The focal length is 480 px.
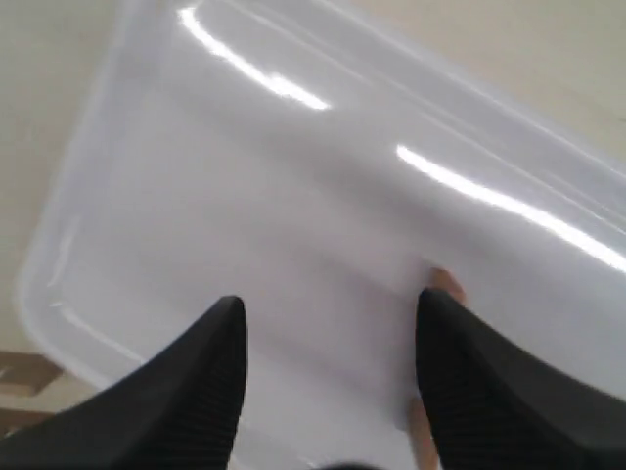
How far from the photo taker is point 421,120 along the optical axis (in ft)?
0.589

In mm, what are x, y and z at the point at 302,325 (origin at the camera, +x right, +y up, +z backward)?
(-4, -46, -202)

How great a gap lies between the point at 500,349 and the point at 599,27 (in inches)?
5.46

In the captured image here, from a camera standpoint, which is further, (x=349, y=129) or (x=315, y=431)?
(x=315, y=431)

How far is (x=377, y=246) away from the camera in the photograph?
7.54 inches

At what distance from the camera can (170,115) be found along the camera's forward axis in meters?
0.188

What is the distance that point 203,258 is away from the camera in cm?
20.0

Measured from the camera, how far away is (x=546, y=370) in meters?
0.079

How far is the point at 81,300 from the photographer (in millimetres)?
210

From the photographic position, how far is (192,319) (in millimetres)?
206

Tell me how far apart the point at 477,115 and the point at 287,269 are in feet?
0.308

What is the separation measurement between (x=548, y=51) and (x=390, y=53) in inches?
2.19

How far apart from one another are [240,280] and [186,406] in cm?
12.8

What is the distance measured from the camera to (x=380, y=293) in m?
0.195

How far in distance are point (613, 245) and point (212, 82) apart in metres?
0.163

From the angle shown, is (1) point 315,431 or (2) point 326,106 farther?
(1) point 315,431

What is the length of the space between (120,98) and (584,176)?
17.6cm

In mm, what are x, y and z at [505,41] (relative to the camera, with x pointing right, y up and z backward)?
(68, 62, -172)

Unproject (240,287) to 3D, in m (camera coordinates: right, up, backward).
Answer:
(-0.030, -0.030, -0.201)

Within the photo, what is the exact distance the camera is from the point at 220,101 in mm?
185

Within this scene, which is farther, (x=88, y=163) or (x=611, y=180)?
(x=88, y=163)
